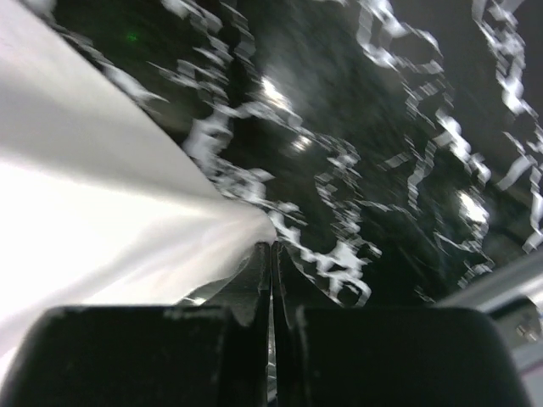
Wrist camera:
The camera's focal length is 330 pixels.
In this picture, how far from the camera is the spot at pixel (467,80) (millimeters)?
158 mm
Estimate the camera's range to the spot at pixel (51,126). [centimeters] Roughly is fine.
14 cm
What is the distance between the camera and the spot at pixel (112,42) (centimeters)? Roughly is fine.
13 cm
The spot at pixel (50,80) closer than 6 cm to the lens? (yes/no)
no
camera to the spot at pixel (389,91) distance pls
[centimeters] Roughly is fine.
15 cm
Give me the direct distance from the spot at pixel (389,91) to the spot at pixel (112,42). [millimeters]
119 mm
